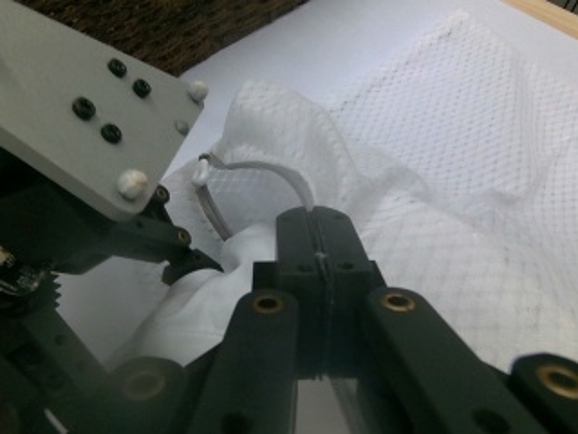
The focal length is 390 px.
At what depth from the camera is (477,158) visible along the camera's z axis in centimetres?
26.4

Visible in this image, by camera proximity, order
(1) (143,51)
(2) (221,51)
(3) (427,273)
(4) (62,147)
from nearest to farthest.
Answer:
(4) (62,147) < (3) (427,273) < (1) (143,51) < (2) (221,51)

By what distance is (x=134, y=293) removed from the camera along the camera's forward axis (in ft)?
0.737

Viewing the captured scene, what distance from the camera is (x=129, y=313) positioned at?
0.219 meters

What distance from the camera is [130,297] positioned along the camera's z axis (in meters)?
0.223

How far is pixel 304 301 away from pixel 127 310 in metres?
0.160

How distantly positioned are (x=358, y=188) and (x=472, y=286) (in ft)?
0.208

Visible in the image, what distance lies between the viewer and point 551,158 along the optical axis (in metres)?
0.263

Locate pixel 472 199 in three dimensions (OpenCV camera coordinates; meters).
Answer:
(0.115, -0.011, 0.249)

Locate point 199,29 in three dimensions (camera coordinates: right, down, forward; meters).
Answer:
(-0.069, -0.143, 0.297)

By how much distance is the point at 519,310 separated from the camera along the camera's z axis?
6.67 inches

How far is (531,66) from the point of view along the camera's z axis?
0.999 ft

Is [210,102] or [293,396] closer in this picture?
[293,396]

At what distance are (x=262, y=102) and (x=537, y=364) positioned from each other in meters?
0.138

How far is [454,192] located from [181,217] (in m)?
0.173

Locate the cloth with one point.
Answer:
[210,290]

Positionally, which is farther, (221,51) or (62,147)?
(221,51)

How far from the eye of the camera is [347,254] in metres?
0.105
